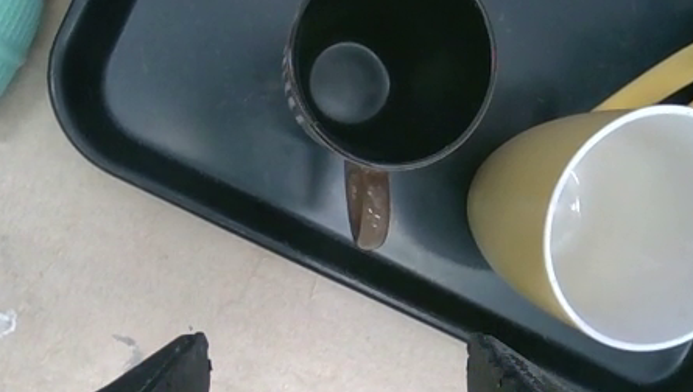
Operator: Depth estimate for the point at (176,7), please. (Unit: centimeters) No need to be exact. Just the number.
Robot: 28
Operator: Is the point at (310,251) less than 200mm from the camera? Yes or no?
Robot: No
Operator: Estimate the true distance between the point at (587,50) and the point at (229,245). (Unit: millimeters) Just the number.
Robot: 186
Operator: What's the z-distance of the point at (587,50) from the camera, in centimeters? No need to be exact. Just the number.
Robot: 32
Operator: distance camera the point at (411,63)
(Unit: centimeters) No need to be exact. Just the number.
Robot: 27
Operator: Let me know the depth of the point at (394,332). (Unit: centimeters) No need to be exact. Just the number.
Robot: 31
